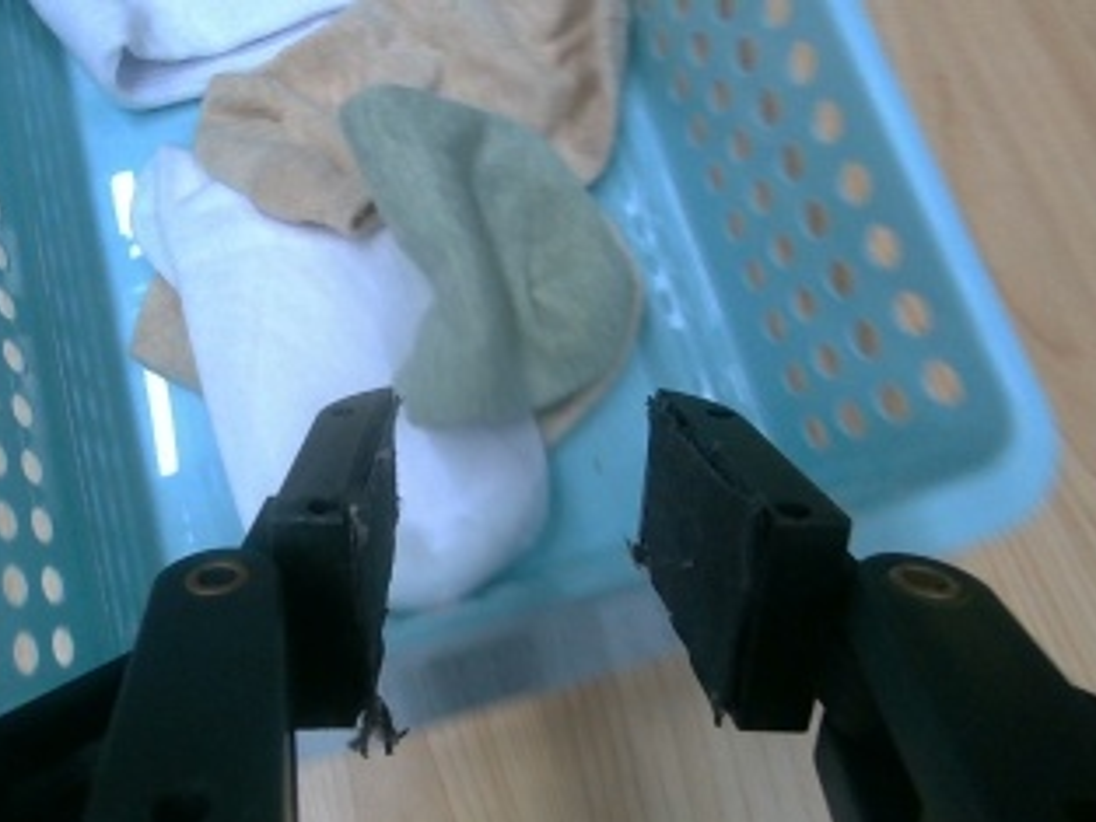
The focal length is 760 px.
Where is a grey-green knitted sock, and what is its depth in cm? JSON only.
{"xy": [491, 215], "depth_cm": 18.7}
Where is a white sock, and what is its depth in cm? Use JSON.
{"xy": [306, 299], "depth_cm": 19.5}
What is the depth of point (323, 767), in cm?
19.5
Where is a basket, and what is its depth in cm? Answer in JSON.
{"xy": [12, 470], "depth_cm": 17.9}
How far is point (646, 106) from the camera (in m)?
0.232
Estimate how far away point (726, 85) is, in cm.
19.4
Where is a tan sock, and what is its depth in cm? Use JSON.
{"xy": [516, 57], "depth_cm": 22.0}
